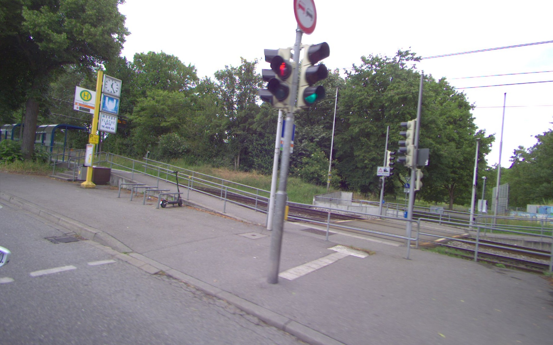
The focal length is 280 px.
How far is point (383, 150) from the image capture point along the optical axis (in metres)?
21.7

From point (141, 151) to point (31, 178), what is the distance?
2346cm

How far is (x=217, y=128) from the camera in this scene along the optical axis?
26.7 metres

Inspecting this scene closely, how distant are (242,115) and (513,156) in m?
59.7

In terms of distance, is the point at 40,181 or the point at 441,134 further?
the point at 441,134

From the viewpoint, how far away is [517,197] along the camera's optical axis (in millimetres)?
55123

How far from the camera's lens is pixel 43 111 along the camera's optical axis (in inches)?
692

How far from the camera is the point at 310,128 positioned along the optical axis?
91.4 ft

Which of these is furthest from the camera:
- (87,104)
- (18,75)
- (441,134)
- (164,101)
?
(164,101)

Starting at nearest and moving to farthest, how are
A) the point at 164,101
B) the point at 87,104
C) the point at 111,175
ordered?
the point at 87,104, the point at 111,175, the point at 164,101

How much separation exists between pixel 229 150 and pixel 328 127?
33.6 ft

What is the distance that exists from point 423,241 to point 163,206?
9469 mm

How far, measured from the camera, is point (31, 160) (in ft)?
52.4

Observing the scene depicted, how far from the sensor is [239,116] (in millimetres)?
24662

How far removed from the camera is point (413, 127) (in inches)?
345

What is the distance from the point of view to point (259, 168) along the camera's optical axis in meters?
25.0

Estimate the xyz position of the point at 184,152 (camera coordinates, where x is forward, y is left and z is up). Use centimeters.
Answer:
(3064, 1007, 288)

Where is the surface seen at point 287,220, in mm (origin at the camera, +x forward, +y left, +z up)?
(4159, -149, -575)

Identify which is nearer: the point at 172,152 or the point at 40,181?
the point at 40,181

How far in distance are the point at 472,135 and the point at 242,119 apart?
73.6 feet

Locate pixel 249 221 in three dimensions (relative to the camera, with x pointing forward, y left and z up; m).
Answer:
(9.55, 0.96, -1.32)

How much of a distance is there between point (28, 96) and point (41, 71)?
2.88 metres

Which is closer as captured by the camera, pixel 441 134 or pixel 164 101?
pixel 441 134
